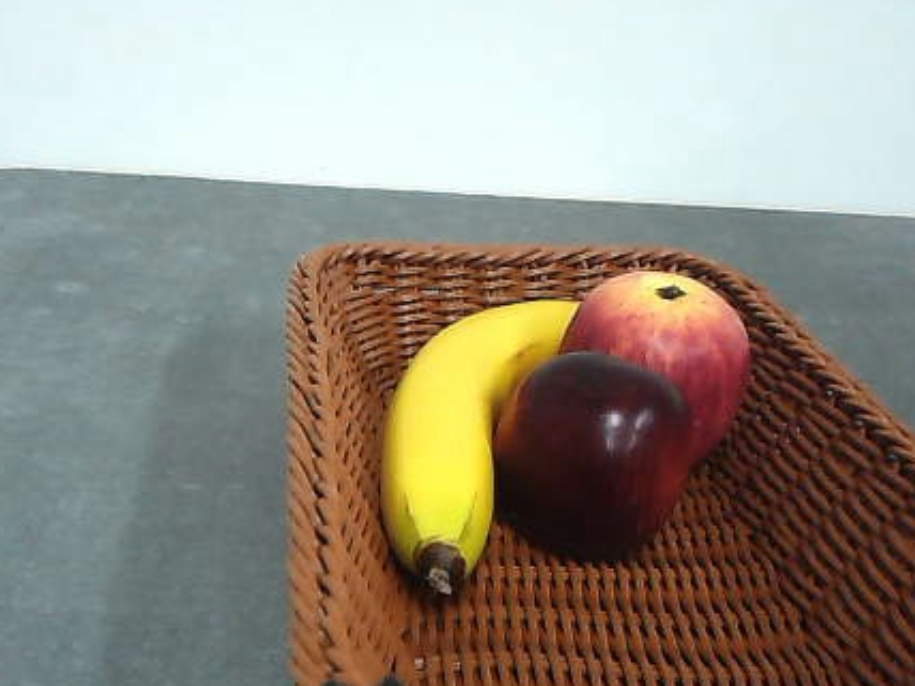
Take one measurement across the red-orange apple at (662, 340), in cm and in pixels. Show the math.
Real size ≈ 6.6 cm
Edges: (597, 286), (738, 404)
Size in pixels = √((738 - 597)² + (404 - 286)²) = 184 px
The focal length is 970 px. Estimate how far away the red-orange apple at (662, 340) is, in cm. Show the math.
Distance = focal length · real size / size in pixels = 970 · 6.6 / 184 = 34.8 cm
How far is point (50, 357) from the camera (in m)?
0.46
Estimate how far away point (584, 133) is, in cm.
69.1
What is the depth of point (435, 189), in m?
0.71
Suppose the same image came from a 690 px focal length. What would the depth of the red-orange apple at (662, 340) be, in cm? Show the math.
Distance = focal length · real size / size in pixels = 690 · 6.6 / 184 = 24.8 cm
